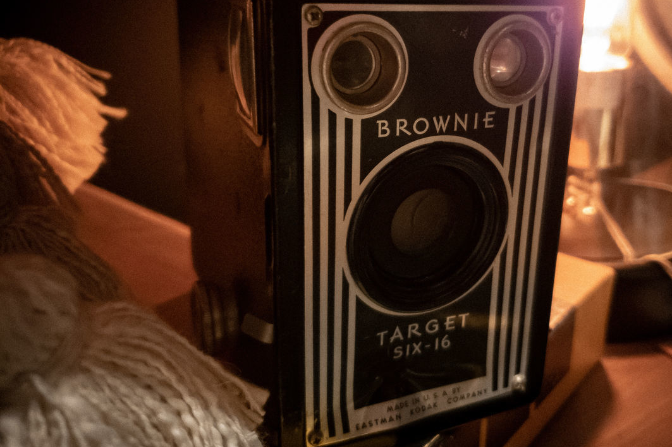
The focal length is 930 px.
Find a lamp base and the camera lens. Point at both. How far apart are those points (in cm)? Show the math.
Lamp base: pixel (626, 245), depth ≈ 40.5 cm
Camera lens: pixel (427, 227), depth ≈ 28.9 cm
Gap across the image ≈ 9.0 cm
Depth gap = 40.5 - 28.9 = 11.6 cm
Straight-line distance = √(gap across the image² + depth gap²) = √(9.0² + 11.6²) = 14.7 cm
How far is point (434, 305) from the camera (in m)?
0.287
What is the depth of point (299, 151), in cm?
25.1
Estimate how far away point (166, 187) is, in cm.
36.4
